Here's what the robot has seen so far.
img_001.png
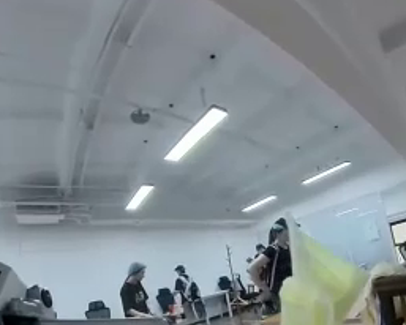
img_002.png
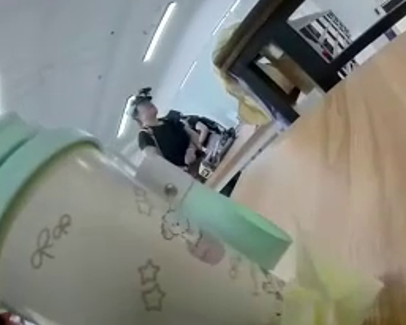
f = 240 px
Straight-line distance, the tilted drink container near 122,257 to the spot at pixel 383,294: 0.13m.
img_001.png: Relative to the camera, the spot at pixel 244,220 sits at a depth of 6.14m.
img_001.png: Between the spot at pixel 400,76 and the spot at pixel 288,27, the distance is 3.04m.
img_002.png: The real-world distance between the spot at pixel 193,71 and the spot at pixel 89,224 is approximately 5.40m.
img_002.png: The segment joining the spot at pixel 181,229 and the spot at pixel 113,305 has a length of 0.04m.
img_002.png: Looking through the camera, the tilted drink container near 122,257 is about 0.09m away.
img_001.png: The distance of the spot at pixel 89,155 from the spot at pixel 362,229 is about 5.39m.
